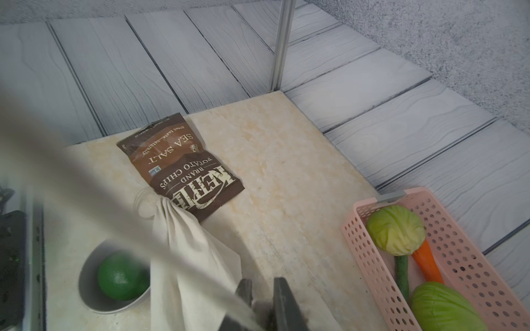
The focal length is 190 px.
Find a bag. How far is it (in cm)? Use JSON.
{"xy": [185, 174], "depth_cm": 40.1}
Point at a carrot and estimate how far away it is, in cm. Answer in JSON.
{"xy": [424, 258], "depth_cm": 37.8}
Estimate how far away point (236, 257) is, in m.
0.347
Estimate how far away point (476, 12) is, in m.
0.382
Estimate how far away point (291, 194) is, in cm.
45.3
